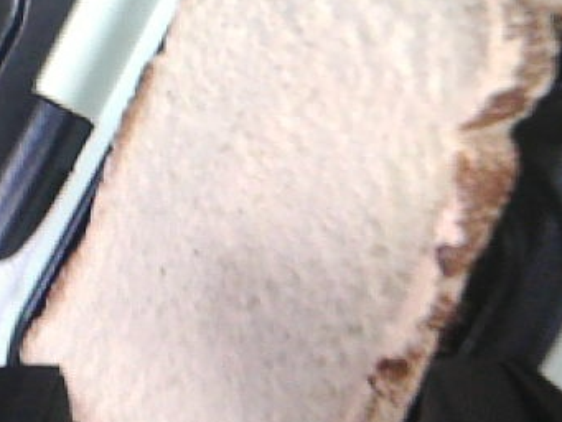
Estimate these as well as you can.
- estimated depth of point (434, 330): 15.3 centimetres
- distance from camera to point (281, 190): 17.7 centimetres
- measured depth of point (43, 132): 23.5 centimetres
- point (409, 379) depth value: 15.4 centimetres
- point (284, 233) z-depth: 17.5 centimetres
- point (409, 379) to point (243, 180) straight line: 5.9 centimetres
- lens-to-point (243, 180) distance: 18.5 centimetres
- measured depth of point (277, 182): 17.9 centimetres
